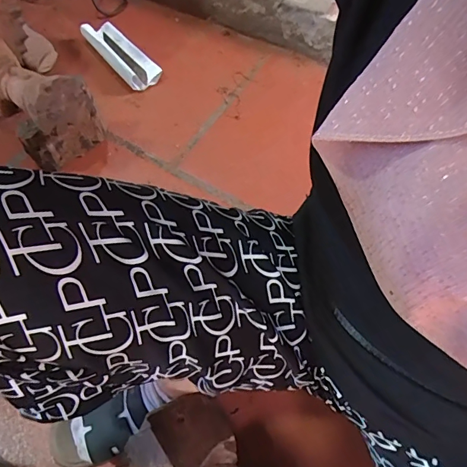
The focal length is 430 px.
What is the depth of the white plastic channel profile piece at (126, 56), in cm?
92.4
